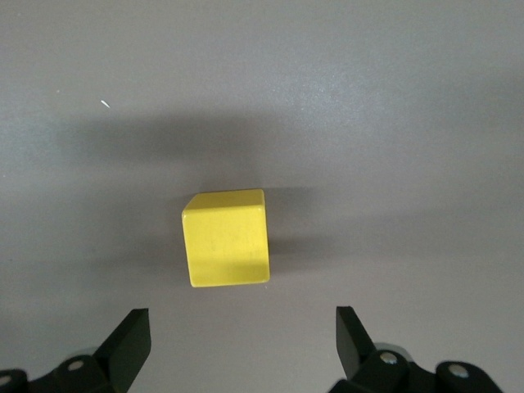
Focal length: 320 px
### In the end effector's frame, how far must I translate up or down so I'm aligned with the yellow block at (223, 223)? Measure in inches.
up 1.6 in

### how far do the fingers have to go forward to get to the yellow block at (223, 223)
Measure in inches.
roughly 1.2 in

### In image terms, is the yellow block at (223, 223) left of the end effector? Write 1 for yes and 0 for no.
1

